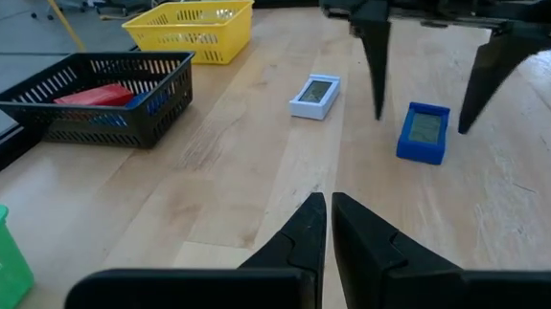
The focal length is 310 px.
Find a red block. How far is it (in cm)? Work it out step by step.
Location: (112, 94)
Edge pixels: (69, 95), (132, 95)
Apparent size = 132 - 69 = 63 px
Physical size ≈ 6.0 cm
Distance from the camera = focal length · physical size / apparent size = 310 · 6.0 / 63 = 29.5 cm
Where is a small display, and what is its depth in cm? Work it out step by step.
Location: (426, 121)
Edge pixels: (411, 125), (439, 130)
Apparent size = √((439 - 411)² + (130 - 125)²) = 28 px
Physical size ≈ 2.3 cm
Distance from the camera = focal length · physical size / apparent size = 310 · 2.3 / 28 = 25.5 cm
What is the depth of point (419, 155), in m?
0.243
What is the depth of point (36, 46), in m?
2.803
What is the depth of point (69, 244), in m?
0.209
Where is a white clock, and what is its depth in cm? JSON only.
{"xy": [311, 102], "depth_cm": 29.7}
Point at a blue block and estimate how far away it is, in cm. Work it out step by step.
Location: (421, 146)
Edge pixels: (402, 129), (445, 136)
Apparent size = √((445 - 402)² + (136 - 129)²) = 44 px
Physical size ≈ 3.3 cm
Distance from the camera = focal length · physical size / apparent size = 310 · 3.3 / 44 = 23.2 cm
